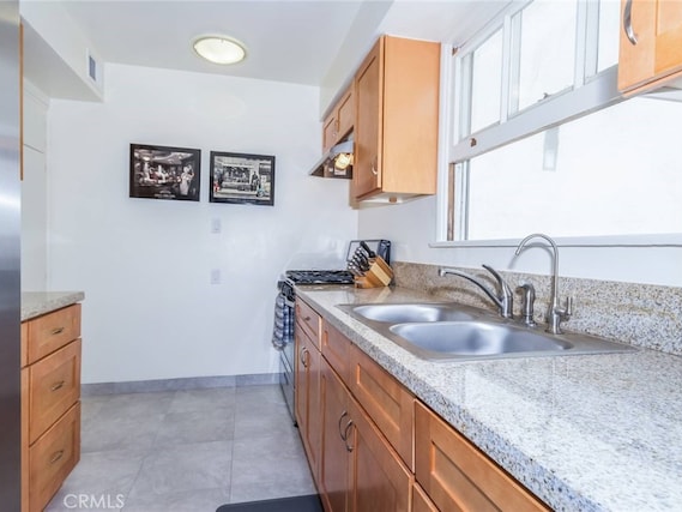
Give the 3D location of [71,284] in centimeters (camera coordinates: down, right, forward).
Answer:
(21, -196, 251)

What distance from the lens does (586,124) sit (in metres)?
1.18

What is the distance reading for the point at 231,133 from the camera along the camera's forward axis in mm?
2782

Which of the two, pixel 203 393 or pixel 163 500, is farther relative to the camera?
pixel 203 393

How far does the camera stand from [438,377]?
2.16ft

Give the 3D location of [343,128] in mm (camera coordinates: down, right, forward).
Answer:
(-858, 13, 2394)

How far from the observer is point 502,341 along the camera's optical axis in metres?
1.16

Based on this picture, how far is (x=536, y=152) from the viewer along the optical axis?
1.40 metres

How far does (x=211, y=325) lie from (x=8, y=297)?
229 cm

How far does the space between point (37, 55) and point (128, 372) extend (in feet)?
6.95

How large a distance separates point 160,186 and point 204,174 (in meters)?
0.33

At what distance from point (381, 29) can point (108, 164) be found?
2.13m

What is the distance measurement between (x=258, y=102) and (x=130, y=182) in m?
1.16

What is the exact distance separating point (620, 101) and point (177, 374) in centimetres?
299

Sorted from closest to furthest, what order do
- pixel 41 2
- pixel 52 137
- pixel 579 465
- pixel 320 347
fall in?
1. pixel 579 465
2. pixel 320 347
3. pixel 41 2
4. pixel 52 137

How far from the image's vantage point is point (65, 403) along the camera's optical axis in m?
1.54

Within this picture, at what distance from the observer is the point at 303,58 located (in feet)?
8.21

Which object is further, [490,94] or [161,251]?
[161,251]

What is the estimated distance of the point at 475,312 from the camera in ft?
4.56

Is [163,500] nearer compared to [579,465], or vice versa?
[579,465]

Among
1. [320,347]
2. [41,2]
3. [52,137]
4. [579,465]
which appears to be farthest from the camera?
[52,137]

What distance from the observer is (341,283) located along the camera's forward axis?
231 cm

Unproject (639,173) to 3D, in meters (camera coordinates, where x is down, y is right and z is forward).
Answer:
(-0.23, 0.85, 1.03)
